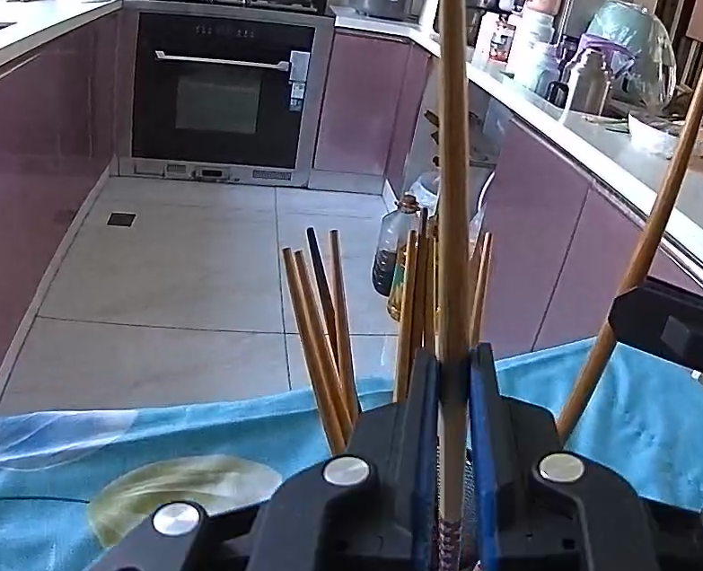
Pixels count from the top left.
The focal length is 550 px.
**Question:** Estimate depth: pixel (637, 76).
A: 77.0 cm
B: 464.9 cm
C: 255.3 cm
D: 140.2 cm
**Answer:** D: 140.2 cm

**Question:** Estimate, in the real 3D scene, the distance from pixel (569, 271) to pixel (560, 232).
A: 8.8 cm
B: 39.0 cm
C: 18.6 cm
D: 81.8 cm
**Answer:** A: 8.8 cm

**Question:** For this image, determine the depth of pixel (345, 54).
A: 218.0 cm
B: 51.0 cm
C: 105.4 cm
**Answer:** A: 218.0 cm

**Question:** Which sits closer to the camera, pixel (240, 25) or pixel (79, 487), in this frame?
A: pixel (240, 25)
B: pixel (79, 487)
**Answer:** B: pixel (79, 487)

**Question:** Estimate depth: pixel (560, 232).
A: 108.6 cm
B: 53.3 cm
**Answer:** A: 108.6 cm

**Question:** Distance, pixel (79, 487) to pixel (240, 25)?
A: 688.9 cm
B: 212.3 cm
C: 1240.9 cm
D: 382.4 cm
**Answer:** B: 212.3 cm

